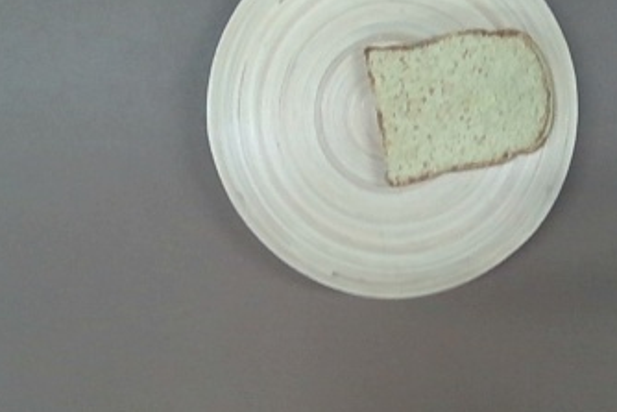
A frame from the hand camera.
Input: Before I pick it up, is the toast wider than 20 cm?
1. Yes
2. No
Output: 2
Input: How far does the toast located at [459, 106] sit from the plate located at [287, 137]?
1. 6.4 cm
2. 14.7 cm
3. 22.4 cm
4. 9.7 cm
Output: 2
